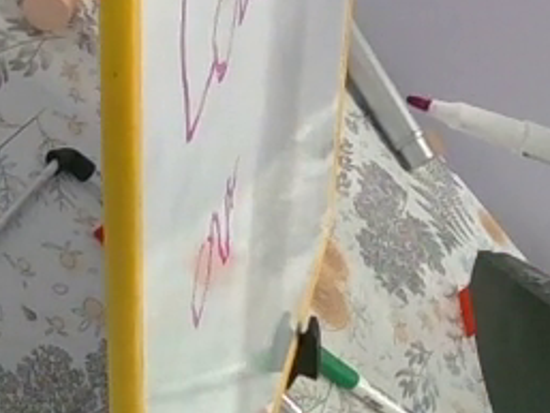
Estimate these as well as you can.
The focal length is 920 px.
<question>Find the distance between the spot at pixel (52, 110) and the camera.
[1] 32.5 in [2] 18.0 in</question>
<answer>2</answer>
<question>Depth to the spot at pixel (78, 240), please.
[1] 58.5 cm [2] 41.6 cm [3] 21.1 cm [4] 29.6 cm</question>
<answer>2</answer>
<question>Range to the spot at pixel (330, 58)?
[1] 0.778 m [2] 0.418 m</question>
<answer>2</answer>
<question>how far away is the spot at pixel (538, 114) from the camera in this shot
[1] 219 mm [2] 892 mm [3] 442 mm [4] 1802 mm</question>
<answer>2</answer>
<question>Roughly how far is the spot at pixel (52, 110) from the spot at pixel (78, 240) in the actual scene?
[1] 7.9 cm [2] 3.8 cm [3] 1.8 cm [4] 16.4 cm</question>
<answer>1</answer>
